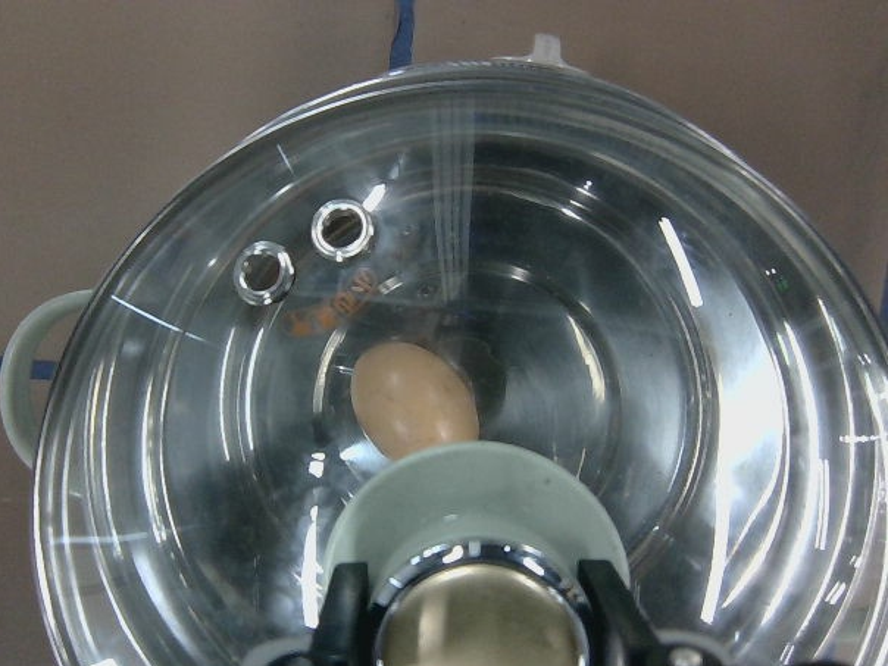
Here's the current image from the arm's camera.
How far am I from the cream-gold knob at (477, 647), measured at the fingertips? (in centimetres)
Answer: 3.4 cm
